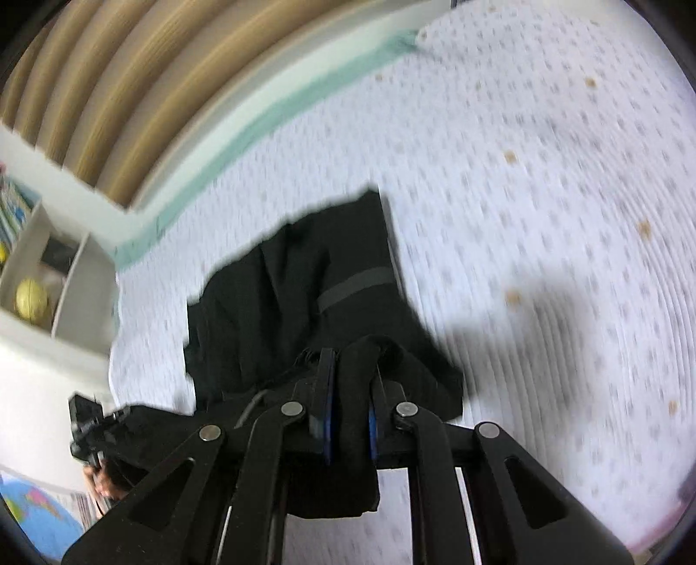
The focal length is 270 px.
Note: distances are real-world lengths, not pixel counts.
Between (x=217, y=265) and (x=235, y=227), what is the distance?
0.104 metres

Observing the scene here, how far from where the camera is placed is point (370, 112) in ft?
1.636

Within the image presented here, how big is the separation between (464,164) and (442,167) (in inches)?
1.43

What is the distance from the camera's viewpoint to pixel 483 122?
340 mm

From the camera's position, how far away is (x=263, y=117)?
68.5 centimetres

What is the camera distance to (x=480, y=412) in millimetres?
232

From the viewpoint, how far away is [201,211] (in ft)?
2.474

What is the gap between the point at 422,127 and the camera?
0.411 metres

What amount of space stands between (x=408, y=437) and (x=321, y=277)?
32.4cm

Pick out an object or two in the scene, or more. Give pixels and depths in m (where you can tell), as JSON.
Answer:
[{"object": "yellow ball", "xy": [32, 300]}, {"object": "jacket", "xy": [313, 277], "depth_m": 0.376}]

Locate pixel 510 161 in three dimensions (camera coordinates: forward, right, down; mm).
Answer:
(299, 230, -182)

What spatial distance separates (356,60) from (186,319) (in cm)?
85.4

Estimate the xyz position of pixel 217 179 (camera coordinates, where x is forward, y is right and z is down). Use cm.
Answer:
(76.0, -43.7, -36.6)

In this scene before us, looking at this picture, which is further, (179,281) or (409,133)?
(179,281)

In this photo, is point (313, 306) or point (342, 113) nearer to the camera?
point (313, 306)

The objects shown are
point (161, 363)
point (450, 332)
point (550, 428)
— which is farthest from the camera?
point (161, 363)

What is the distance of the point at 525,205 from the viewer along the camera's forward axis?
273mm

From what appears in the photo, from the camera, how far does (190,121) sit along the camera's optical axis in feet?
2.004
